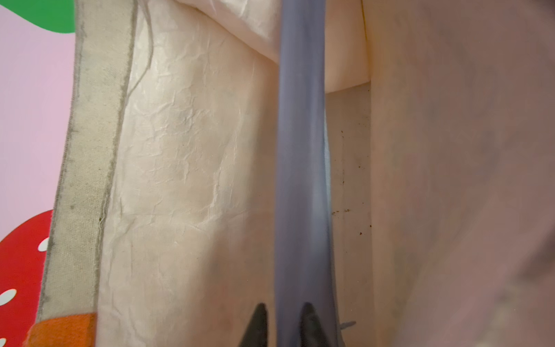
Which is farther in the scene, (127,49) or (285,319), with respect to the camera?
(127,49)

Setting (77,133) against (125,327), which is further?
(125,327)

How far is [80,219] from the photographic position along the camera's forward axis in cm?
12.8

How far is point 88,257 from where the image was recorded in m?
0.132

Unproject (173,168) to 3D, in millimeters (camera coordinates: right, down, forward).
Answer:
(-65, -3, 148)

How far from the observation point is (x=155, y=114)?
0.457ft

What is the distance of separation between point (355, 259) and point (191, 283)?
15.7 centimetres

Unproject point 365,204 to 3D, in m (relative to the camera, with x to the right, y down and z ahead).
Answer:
(0.091, 0.031, 0.233)

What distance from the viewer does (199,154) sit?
158mm

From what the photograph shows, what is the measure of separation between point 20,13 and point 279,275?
0.273 m

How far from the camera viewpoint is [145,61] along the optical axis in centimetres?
12.9

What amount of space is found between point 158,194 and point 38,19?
0.183 meters

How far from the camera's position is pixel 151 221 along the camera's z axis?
149 mm

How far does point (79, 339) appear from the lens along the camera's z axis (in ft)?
0.426

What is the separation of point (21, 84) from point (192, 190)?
16.5cm

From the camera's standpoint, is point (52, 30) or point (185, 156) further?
point (52, 30)

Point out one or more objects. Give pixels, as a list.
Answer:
- grey-blue pencil pouch (299, 145)

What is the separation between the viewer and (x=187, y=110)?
5.78 inches
